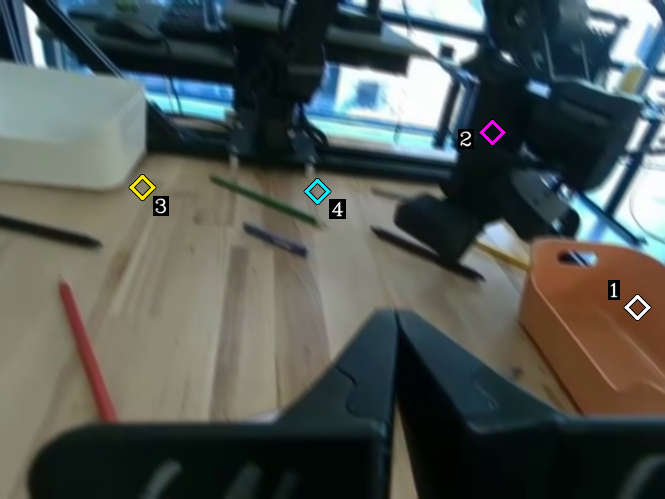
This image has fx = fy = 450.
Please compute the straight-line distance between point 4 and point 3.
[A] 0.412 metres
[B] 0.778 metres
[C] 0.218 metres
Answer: C
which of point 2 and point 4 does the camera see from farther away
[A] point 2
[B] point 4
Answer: B
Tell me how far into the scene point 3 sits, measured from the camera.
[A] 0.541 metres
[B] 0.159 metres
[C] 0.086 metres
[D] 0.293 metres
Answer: A
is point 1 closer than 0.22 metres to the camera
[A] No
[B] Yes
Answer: A
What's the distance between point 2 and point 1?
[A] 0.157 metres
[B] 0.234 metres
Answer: B
